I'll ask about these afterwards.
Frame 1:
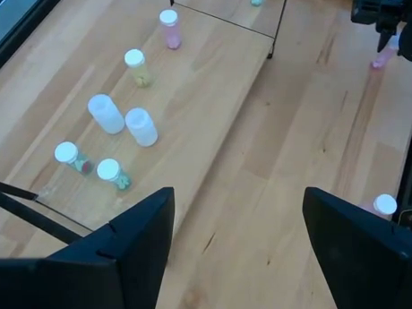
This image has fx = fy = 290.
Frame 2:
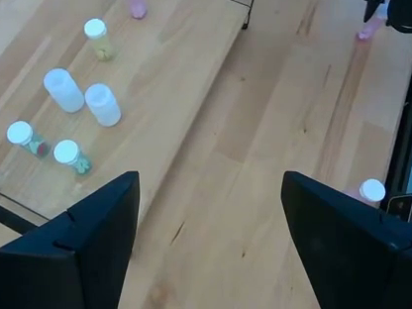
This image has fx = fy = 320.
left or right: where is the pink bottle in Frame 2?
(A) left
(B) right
B
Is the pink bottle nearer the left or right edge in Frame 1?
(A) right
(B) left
A
